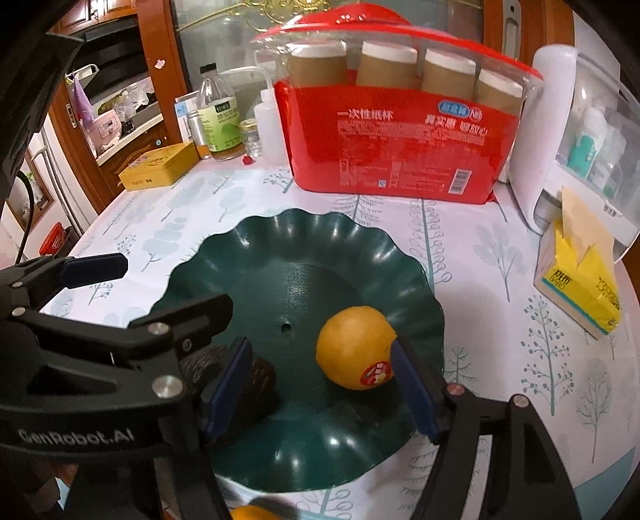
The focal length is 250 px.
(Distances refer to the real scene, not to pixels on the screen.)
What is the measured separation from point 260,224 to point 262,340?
0.390 feet

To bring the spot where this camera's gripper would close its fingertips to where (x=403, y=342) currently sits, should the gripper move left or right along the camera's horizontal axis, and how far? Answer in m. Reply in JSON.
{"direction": "right", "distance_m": 0.037}

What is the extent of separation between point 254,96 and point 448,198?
0.372 metres

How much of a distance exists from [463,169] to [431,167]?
0.142ft

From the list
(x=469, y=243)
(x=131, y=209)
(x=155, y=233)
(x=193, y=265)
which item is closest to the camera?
(x=193, y=265)

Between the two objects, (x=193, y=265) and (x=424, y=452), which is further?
(x=193, y=265)

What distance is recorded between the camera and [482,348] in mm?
169

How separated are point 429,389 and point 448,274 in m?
0.172

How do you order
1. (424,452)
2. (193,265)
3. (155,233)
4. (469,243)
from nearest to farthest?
(424,452) < (193,265) < (469,243) < (155,233)

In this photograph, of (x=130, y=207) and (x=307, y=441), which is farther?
(x=130, y=207)

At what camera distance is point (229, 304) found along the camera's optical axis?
0.348ft

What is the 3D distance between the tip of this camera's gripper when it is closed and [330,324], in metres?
0.023

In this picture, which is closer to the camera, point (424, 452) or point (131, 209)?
point (424, 452)

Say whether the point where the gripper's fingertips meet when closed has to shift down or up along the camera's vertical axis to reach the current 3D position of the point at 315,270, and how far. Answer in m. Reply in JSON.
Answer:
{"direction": "up", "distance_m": 0.041}

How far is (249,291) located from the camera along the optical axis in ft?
0.702

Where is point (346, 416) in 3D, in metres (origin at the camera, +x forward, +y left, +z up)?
(0.145, -0.017, -0.095)

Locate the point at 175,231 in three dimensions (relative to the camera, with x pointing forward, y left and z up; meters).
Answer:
(0.288, 0.199, 0.059)

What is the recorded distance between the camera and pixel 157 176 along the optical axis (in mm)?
362

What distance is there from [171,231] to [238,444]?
0.281 metres

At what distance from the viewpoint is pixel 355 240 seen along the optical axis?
0.226 meters

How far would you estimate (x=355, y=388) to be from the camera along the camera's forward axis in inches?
5.43

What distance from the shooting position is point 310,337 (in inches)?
7.24

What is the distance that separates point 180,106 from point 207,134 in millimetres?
153

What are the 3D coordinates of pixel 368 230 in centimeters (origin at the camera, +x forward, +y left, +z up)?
(22.4, -4.4, 4.2)

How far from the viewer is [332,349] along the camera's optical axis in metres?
0.141

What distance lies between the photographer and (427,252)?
236mm

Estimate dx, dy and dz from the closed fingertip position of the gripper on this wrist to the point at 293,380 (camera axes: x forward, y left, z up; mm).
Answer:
(36, 21, -40)
